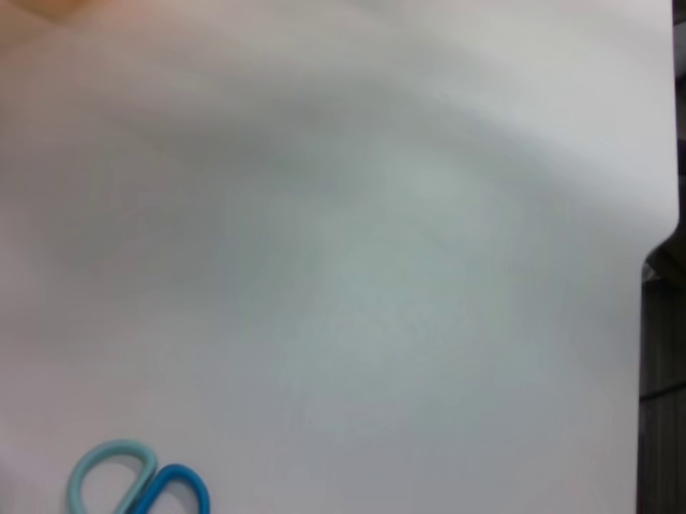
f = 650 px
- Determine the distance from the surface at <336, 336> to the surface at <21, 182>. In millimeters, please.
- about 169mm
- Which would the camera see as farther away: the surface at <475, 152> or the surface at <69, 263>?
- the surface at <475, 152>
- Does the surface at <403, 407> or the surface at <526, 216> sit farther from the camera?
- the surface at <526, 216>
- Determine whether the surface at <157, 472> is positioned at a distance of less than 180mm from the camera. Return a boolean.
- false
